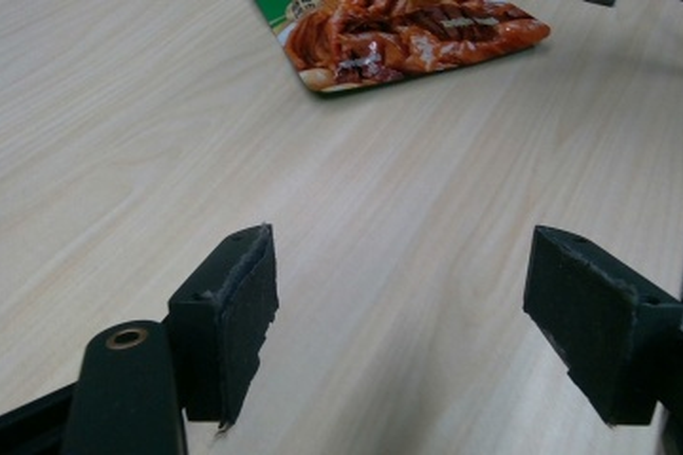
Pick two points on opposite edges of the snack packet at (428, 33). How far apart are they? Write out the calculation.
Actual span ~ 16.2 cm
Endpoints: (285, 51), (535, 20)
Apparent span = sqrt((535 - 285)**2 + (51 - 20)**2) = 252 px
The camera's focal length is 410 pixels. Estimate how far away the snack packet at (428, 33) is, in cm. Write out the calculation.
Distance = focal length * actual span / apparent span = 410 * 16.2 / 252 = 26.4 cm
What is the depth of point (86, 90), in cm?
23.2
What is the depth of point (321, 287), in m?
0.164
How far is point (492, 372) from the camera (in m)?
0.145
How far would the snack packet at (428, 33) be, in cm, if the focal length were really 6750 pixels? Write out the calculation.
Distance = focal length * actual span / apparent span = 6750 * 16.2 / 252 = 433.9 cm
